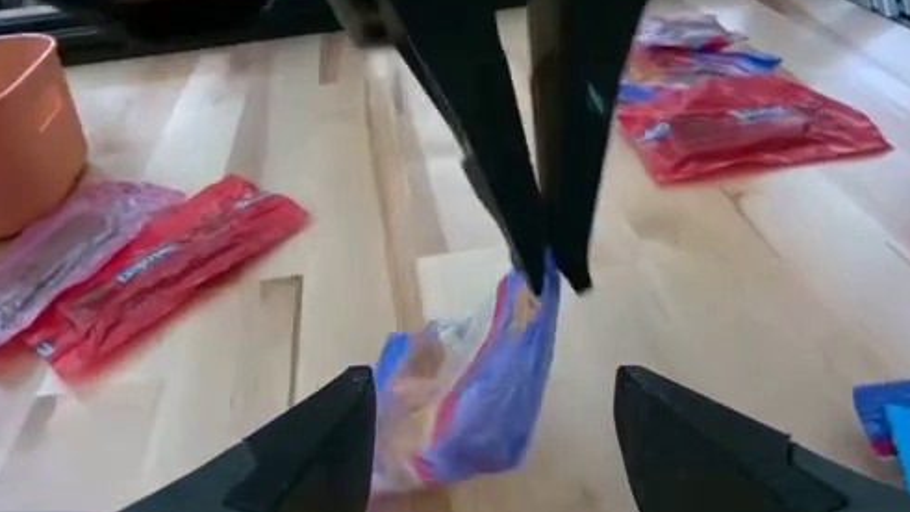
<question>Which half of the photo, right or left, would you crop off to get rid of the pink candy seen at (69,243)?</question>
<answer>left</answer>
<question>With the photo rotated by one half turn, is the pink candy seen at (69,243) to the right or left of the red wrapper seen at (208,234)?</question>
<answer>right</answer>
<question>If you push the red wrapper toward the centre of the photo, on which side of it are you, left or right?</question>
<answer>left</answer>
